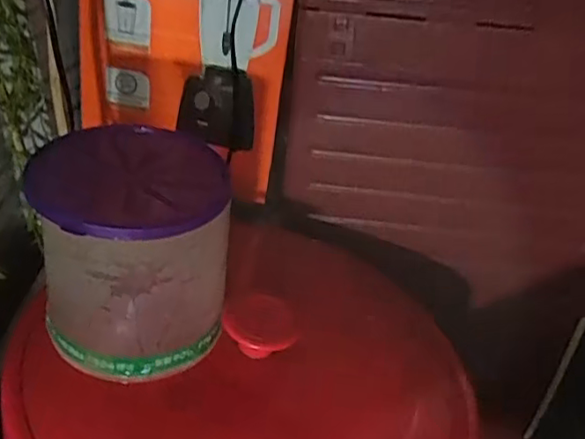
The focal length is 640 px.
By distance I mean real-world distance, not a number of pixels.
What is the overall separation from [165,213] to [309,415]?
182mm

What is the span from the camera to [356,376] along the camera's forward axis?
0.49 m

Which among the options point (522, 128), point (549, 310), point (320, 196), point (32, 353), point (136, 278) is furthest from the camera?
point (549, 310)

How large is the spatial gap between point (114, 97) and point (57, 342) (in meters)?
0.33

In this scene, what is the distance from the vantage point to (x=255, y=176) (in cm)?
72.9

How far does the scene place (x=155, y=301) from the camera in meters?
0.43

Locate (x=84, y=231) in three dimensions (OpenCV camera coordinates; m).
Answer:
(-0.128, 0.007, 0.386)

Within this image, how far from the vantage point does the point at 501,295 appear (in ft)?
2.60

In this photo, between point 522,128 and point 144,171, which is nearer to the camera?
point 144,171

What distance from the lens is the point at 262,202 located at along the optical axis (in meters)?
0.74

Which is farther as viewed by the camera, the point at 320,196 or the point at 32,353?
the point at 320,196

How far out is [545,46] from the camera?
58.9cm

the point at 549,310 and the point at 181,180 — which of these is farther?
the point at 549,310

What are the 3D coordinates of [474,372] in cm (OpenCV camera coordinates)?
(25.0, 21.0, 89.3)

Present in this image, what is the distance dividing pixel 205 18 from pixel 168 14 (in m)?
0.04

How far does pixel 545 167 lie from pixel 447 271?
17.2 centimetres

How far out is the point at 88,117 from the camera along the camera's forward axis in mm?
718

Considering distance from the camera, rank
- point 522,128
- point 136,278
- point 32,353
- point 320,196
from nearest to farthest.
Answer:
point 136,278
point 32,353
point 522,128
point 320,196

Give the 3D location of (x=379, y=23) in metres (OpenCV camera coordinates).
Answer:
(0.082, -0.186, 0.609)

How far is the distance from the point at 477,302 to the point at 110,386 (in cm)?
49.8

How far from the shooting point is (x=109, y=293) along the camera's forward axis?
0.42 meters

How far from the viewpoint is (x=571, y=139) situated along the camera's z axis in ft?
2.11

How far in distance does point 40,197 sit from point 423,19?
0.38 m
